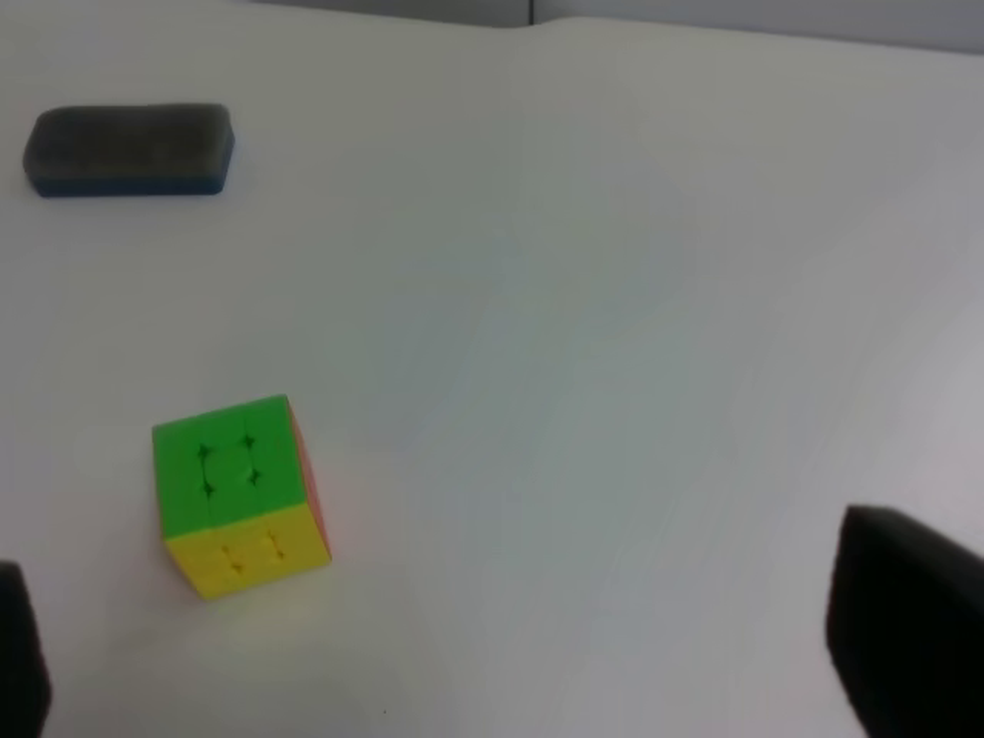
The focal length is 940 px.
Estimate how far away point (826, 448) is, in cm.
42.8
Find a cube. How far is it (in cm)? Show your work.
Pixel: (237, 495)
Endpoints: (214, 411), (257, 582)
Apparent size = sqrt((257 - 214)^2 + (582 - 411)^2) = 176 px
Actual size: about 7.1 cm
Depth = focal length * actual size / apparent size = 940 * 7.1 / 176 = 37.9 cm
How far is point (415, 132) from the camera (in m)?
0.566
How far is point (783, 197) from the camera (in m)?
0.527
